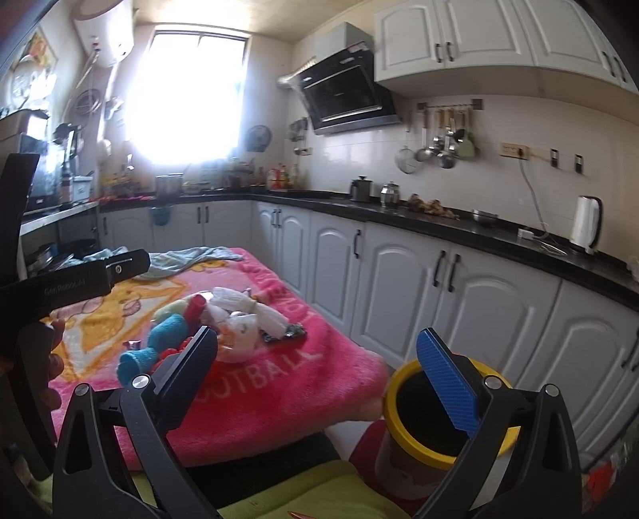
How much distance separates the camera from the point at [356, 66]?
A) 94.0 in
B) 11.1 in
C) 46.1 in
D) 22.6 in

C)

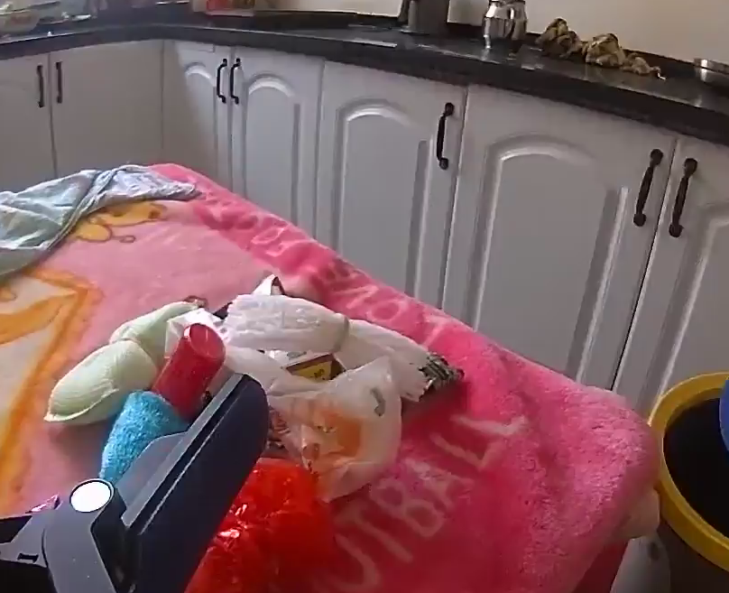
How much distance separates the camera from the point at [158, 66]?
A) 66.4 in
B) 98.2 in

A)

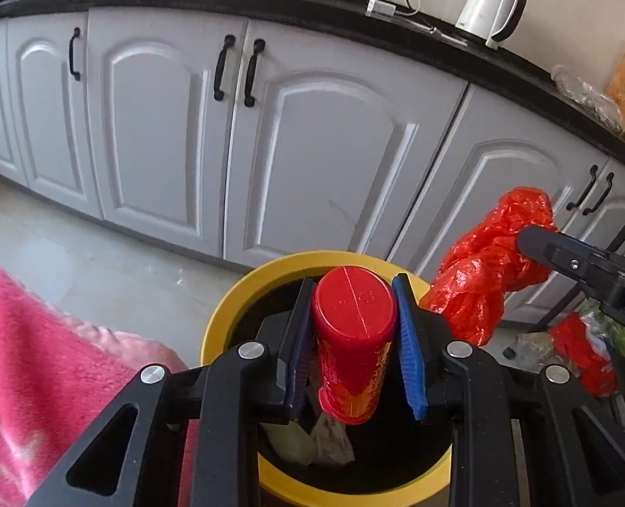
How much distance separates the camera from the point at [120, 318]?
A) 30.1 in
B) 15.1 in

A)

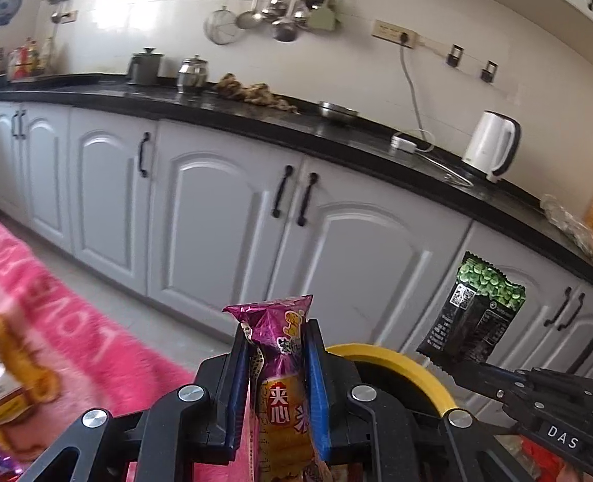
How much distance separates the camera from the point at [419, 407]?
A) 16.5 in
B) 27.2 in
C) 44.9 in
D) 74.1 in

A)

